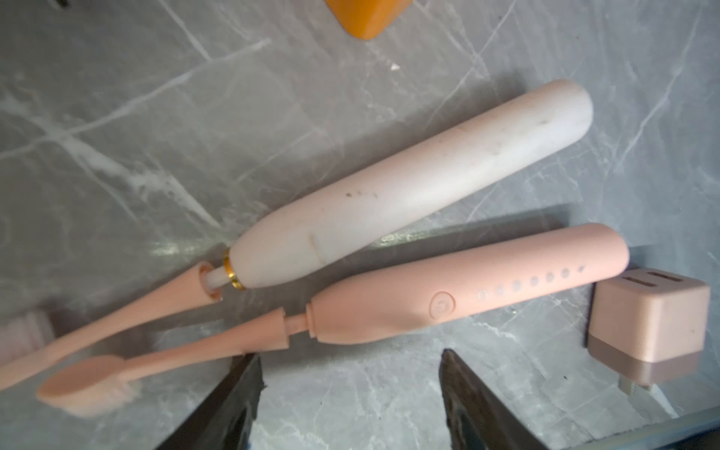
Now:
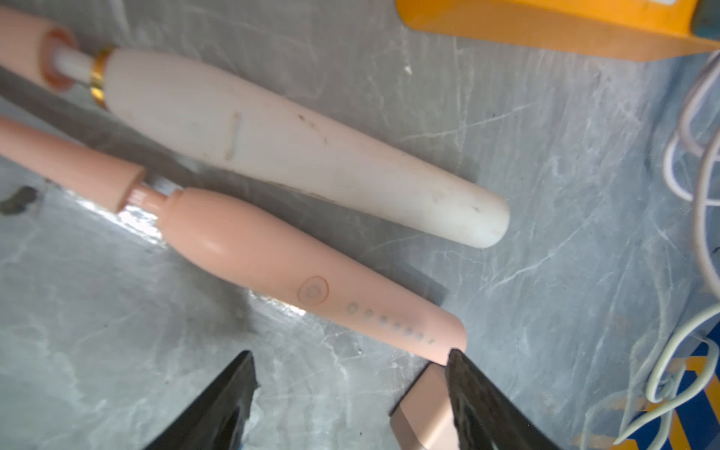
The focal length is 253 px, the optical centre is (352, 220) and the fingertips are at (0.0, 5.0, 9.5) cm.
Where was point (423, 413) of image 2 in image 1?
[622, 328]
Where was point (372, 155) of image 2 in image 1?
[416, 169]
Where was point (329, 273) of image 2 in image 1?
[444, 284]
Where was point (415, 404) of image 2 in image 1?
[606, 324]
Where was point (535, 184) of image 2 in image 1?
[599, 27]
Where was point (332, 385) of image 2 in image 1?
[507, 352]
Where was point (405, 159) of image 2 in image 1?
[444, 143]
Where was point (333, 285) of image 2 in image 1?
[453, 290]
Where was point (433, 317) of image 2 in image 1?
[568, 245]
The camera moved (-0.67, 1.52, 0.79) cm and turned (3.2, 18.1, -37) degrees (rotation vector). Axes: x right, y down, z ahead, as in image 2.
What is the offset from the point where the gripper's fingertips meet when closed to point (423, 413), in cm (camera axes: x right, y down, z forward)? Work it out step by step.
Same point in image 1: (622, 328)
Lens distortion: small, but non-square pixels can throw off triangulation
Estimated depth ≈ 13.9 cm
Right of the camera ≈ 4.0 cm
Down from the camera ≈ 10.0 cm
From the fingertips = (right, down, depth) - fingertips = (4.0, 10.0, 13.9) - (0.0, 5.0, 9.5) = (4.0, 5.0, 4.4) cm
Between the fingers? no
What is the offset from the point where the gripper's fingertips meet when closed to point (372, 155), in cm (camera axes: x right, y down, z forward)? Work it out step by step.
Same point in image 1: (416, 169)
Lens distortion: small
Corrected for the turn = (416, 169) rotated by (-3.2, -18.1, 37) degrees = (352, 207)
Parallax in y = 207 - 155 = 52 px
Pixels from centre = 207 - 220 = -13 px
Depth = (focal length × move down - pixels from centre × move ahead) / parallax = (253 × 1.52 - (-13) × 0.79) / 52 = (384.56 - (-10.27)) / 52 = 394.83 / 52 = 7.6 cm
Right of the camera ≈ 0.6 cm
Down from the camera ≈ -1.8 cm
From the fingertips = (right, down, depth) - fingertips = (0.6, -1.8, 7.6) - (0.0, 5.0, 9.5) = (0.6, -6.8, -1.9) cm
Between the fingers? no
